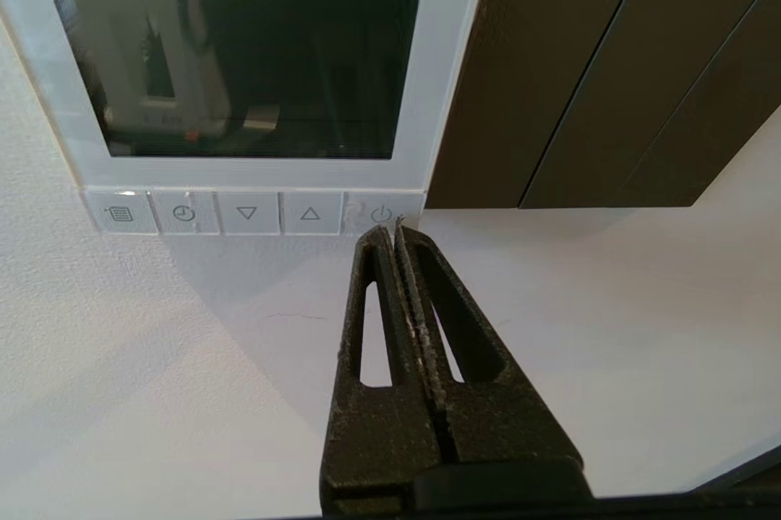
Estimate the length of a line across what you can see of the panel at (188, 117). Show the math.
Physical size ≈ 8.4 cm
Edge pixels: (48, 117), (447, 117)
Size in the image = 447 − 48 = 399 px
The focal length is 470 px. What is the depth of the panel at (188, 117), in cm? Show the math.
Depth = focal length × physical size / size in the image = 470 × 8.4 / 399 = 9.9 cm
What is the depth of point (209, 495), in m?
0.30
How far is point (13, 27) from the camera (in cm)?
8.3
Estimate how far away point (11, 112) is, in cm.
11.3
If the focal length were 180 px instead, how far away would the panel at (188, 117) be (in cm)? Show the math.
Depth = focal length × physical size / size in the image = 180 × 8.4 / 399 = 3.8 cm
